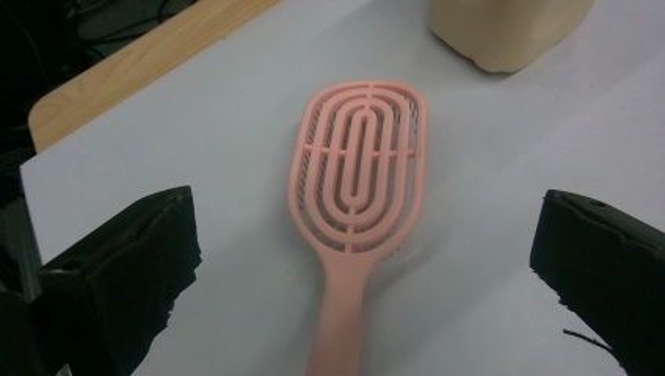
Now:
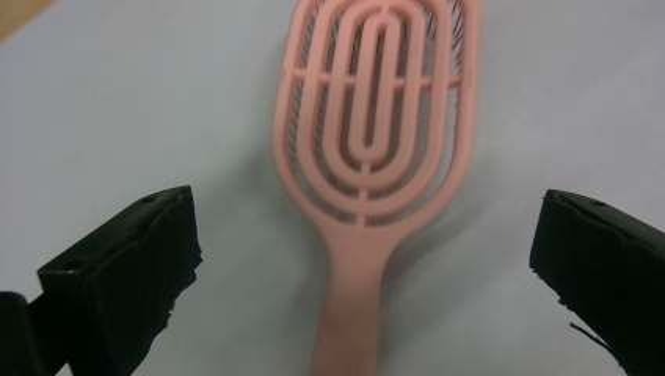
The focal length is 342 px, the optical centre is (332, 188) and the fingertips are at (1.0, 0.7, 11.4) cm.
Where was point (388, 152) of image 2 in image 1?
[367, 201]
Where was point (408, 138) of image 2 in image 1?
[381, 191]
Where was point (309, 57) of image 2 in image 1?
[315, 136]
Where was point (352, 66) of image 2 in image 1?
[344, 143]
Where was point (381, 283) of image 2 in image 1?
[363, 298]
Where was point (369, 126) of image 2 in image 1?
[355, 183]
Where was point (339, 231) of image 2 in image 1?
[333, 255]
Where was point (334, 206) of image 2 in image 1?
[330, 238]
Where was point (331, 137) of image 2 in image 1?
[329, 190]
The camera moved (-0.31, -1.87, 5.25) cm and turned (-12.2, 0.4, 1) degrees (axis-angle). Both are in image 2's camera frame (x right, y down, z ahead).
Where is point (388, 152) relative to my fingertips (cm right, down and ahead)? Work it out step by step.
Same point in image 1: (367, 201)
Lens distortion: small
Corrected for the turn = (367, 201) rotated by (12.2, -0.4, -1) degrees = (365, 127)
Disparity in y = 127 − 152 = -25 px
Pixels from centre = 127 − 188 = -61 px
Depth = (focal length × move down − pixels from centre × move ahead) ÷ disparity = (342 × (-1.87) − (-61) × 5.25) ÷ (-25) = (-639.54 − (-320.25)) ÷ (-25) = -319.29 ÷ (-25) = 12.8 cm
Right of the camera = (x − centre x) × depth ÷ focal length = (388 − 332) × 12.8 ÷ 342 = 2.1 cm
Down from the camera = (y − centre y) × depth ÷ focal length = (152 − 188) × 12.8 ÷ 342 = -1.3 cm
Offset = (right, down, depth) − fingertips = (2.1, -1.3, 12.8) − (1.0, 0.7, 11.4) = (1.1, -2.0, 1.4) cm
Between the fingers? no
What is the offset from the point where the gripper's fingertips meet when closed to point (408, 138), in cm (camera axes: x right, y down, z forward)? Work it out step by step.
Same point in image 1: (381, 191)
Lens distortion: small
Corrected for the turn = (381, 191) rotated by (12.2, -0.4, -1) degrees = (379, 116)
Disparity in x = 379 − 408 = -29 px
Pixels from centre = 379 − 332 = 47 px
Depth = (focal length × move right − pixels from centre × move ahead) ÷ disparity = (342 × (-0.31) − 47 × 5.25) ÷ (-29) = (-106.02 − 246.75) ÷ (-29) = -352.77 ÷ (-29) = 12.2 cm
Right of the camera = (x − centre x) × depth ÷ focal length = (408 − 332) × 12.2 ÷ 342 = 2.7 cm
Down from the camera = (y − centre y) × depth ÷ focal length = (138 − 188) × 12.2 ÷ 342 = -1.8 cm
Offset = (right, down, depth) − fingertips = (2.7, -1.8, 12.2) − (1.0, 0.7, 11.4) = (1.7, -2.5, 0.8) cm
Between the fingers? no
